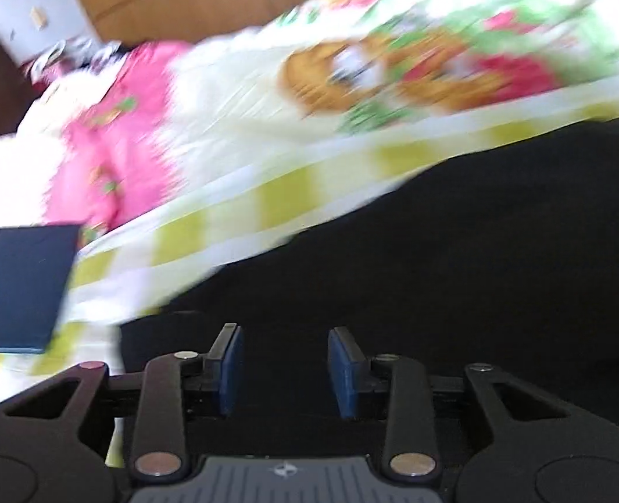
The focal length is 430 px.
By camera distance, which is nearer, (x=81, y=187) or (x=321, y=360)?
(x=321, y=360)

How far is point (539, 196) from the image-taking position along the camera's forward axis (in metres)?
0.243

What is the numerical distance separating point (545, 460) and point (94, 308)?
360mm

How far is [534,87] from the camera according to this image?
1.276 feet

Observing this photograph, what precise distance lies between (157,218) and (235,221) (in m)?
0.100

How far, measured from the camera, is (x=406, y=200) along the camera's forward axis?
28.1cm

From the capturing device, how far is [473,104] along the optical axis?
41.0cm

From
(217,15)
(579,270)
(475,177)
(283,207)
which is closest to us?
(579,270)

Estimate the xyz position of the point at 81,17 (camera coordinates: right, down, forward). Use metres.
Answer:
(-1.049, -1.087, 1.592)

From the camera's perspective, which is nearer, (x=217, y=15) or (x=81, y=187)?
(x=81, y=187)

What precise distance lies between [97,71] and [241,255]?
90.7cm

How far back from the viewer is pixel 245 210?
37.0 centimetres

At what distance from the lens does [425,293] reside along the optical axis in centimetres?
22.9

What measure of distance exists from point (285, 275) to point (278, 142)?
202mm

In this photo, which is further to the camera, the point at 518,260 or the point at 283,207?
the point at 283,207

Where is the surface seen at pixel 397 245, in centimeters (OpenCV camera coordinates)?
(5.3, -0.3, 25.8)

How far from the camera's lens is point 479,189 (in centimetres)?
26.5

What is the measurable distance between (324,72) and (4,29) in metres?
1.247

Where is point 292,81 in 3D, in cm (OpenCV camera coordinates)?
(-2.1, -23.0, 55.4)

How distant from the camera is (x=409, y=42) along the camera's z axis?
513 mm

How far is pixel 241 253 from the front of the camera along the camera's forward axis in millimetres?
336

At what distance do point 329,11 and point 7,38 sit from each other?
1115 mm

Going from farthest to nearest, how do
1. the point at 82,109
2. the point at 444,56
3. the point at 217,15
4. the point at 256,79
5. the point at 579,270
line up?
the point at 217,15
the point at 82,109
the point at 256,79
the point at 444,56
the point at 579,270
